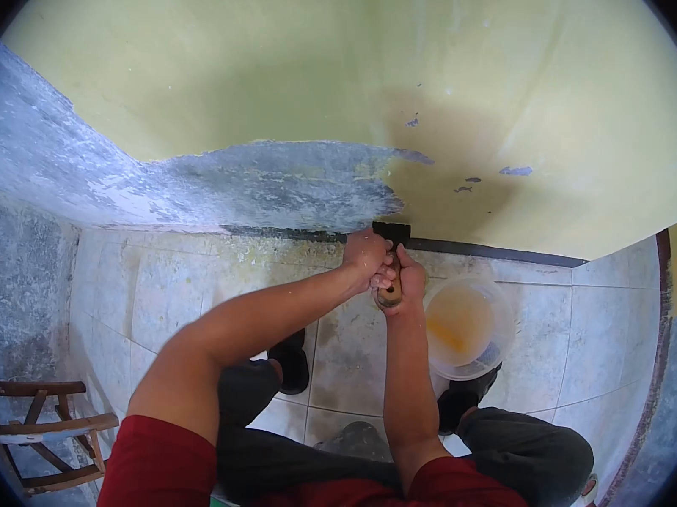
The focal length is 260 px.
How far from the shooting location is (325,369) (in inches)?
25.17

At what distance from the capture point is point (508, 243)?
0.496m

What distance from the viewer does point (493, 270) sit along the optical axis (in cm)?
60.6

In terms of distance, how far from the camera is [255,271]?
0.726m

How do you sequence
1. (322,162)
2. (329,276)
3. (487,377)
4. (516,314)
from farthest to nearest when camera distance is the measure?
(516,314), (487,377), (329,276), (322,162)

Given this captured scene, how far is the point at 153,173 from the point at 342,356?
603 millimetres

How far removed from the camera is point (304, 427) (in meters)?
0.606

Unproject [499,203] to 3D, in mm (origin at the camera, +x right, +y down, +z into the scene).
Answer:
(250, -77, 342)

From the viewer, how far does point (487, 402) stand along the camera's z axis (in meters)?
0.540

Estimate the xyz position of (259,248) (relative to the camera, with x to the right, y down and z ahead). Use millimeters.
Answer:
(-232, -15, 742)

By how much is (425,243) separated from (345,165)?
37.4cm

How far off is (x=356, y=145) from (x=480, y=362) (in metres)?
0.485

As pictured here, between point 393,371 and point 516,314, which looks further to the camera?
point 516,314

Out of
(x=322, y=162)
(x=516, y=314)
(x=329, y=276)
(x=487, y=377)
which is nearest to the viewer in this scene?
(x=322, y=162)

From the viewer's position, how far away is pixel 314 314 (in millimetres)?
331

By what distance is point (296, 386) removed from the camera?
2.059 feet

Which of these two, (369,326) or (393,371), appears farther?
(369,326)

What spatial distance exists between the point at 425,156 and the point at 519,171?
125mm

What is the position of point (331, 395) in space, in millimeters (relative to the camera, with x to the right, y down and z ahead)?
(-19, 378, 620)

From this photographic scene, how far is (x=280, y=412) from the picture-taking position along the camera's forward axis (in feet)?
2.028

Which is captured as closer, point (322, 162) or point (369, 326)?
point (322, 162)

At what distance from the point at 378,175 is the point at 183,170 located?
0.311m

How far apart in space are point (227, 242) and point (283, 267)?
0.707 ft
